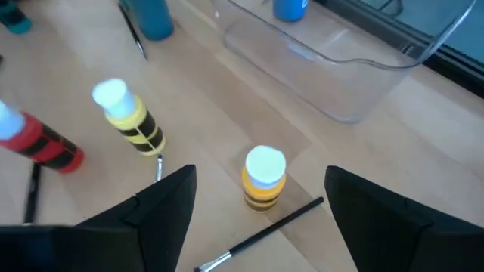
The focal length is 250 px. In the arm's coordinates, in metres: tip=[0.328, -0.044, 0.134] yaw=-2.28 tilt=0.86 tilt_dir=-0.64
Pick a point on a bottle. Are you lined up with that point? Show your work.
Bottle: pixel (264, 178)
Spot straight below the gripper: (263, 224)
Gap right in the image ≈ 0.001 m
Gap up in the image ≈ 0.014 m
Image right, in the arm's axes = (cos(yaw), sin(yaw)) = (cos(-2.28), sin(-2.28)) = (-0.651, -0.759)
Image up, in the arm's axes = (-sin(yaw), cos(yaw)) = (0.759, -0.651)
Move = gap right × image right + gap up × image up = 0.001 × (-0.651, -0.759) + 0.014 × (0.759, -0.651) = (0.010, -0.010) m
Goal = tip + move = (0.328, -0.044) + (0.010, -0.010) = (0.338, -0.054) m
Length of the move = √(0.010² + (-0.010)²) = 0.014 m
Lined up (within 0.02 m)? 0.014 < 0.02, so yes
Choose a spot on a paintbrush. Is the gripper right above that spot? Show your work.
Paintbrush: pixel (261, 236)
Spot straight below the gripper: (263, 224)
Gap right in the image ≈ -0.003 m
Gap up in the image ≈ -0.012 m
Image right, in the arm's axes = (cos(yaw), sin(yaw)) = (cos(-2.28), sin(-2.28)) = (-0.651, -0.759)
Image up, in the arm's axes = (-sin(yaw), cos(yaw)) = (0.759, -0.651)
Move = gap right × image right + gap up × image up = -0.003 × (-0.651, -0.759) + (-0.012) × (0.759, -0.651) = (-0.007, 0.010) m
Goal = tip + move = (0.328, -0.044) + (-0.007, 0.010) = (0.321, -0.034) m
Length of the move = √((-0.007)² + 0.010²) = 0.012 m
Lined up (within 0.02 m)? 0.012 < 0.02, so yes
